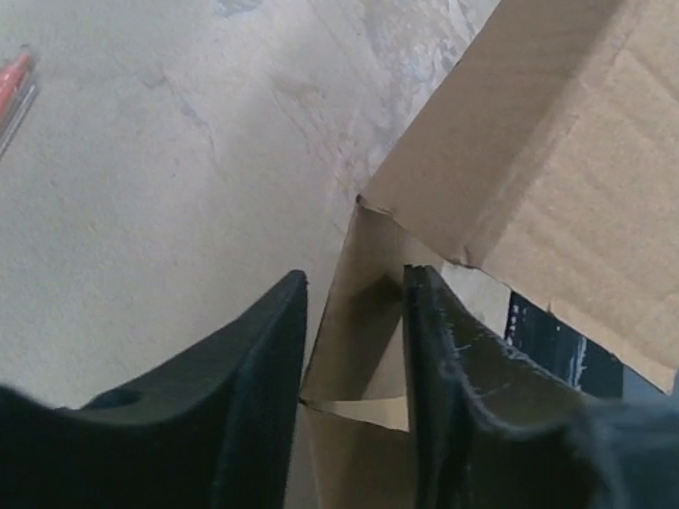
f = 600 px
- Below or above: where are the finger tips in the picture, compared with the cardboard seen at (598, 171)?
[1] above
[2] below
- [2] below
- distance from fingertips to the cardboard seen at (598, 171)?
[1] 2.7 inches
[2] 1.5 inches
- [1] 2.7 inches
